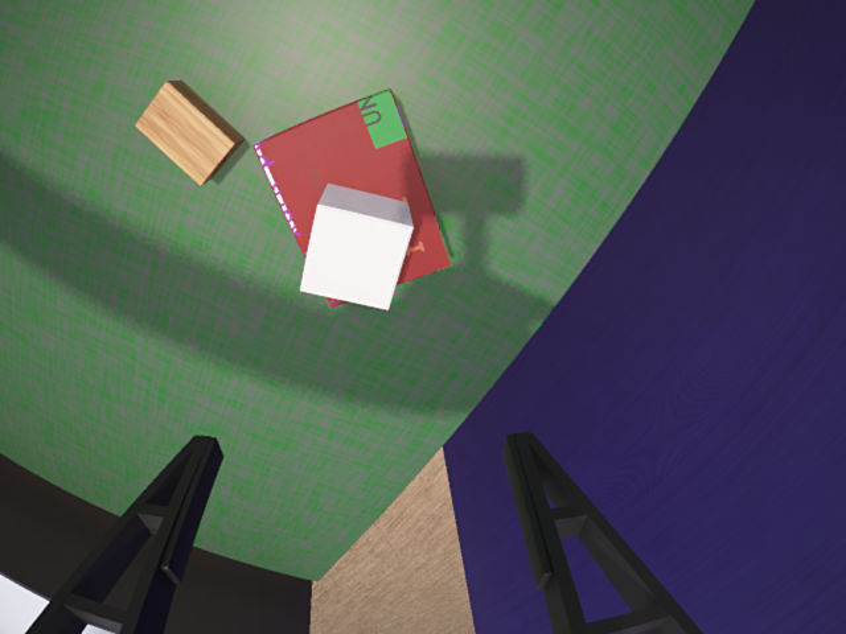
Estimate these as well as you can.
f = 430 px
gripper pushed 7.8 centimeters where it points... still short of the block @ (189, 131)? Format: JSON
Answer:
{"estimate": true}
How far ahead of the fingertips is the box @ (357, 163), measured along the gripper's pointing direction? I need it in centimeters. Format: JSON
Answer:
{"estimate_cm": 14.9}
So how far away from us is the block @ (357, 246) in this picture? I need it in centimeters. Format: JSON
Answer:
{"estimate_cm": 17.8}
